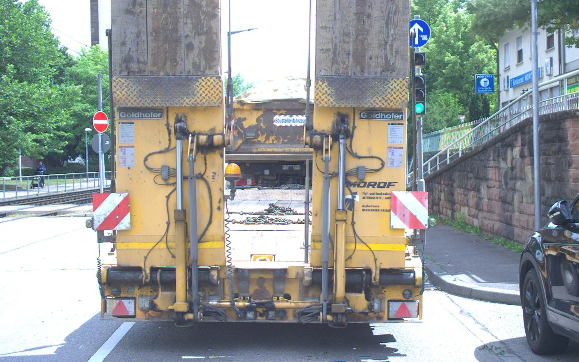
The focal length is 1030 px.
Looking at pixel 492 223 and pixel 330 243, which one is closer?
pixel 330 243

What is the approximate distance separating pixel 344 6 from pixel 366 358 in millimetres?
2674

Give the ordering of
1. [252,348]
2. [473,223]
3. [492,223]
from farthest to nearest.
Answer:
[473,223], [492,223], [252,348]

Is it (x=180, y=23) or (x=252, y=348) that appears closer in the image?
(x=180, y=23)

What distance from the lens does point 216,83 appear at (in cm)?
754

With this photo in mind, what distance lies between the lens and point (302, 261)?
8175 mm

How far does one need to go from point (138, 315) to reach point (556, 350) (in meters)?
3.19

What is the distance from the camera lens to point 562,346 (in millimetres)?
7710

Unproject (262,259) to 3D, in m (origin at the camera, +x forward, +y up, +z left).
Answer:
(8.26, -0.65, 0.20)

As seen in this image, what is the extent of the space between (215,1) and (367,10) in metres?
1.11

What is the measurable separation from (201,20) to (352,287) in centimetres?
225

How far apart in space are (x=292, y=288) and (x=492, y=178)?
9638mm

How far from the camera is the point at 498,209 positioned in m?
16.5

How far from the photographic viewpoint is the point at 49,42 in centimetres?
5740

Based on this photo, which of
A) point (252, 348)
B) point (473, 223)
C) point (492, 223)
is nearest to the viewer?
point (252, 348)

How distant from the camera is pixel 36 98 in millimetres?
55717

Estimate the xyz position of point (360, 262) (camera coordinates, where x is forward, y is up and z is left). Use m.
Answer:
(7.73, -0.63, -0.54)

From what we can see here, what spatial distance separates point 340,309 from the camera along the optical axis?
25.0 ft

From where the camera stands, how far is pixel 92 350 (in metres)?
8.25

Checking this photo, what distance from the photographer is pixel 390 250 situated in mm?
7709

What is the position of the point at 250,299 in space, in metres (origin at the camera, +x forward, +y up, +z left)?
(7.83, -0.92, 0.28)

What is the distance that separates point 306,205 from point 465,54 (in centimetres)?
6457

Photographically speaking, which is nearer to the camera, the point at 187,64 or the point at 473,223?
the point at 187,64
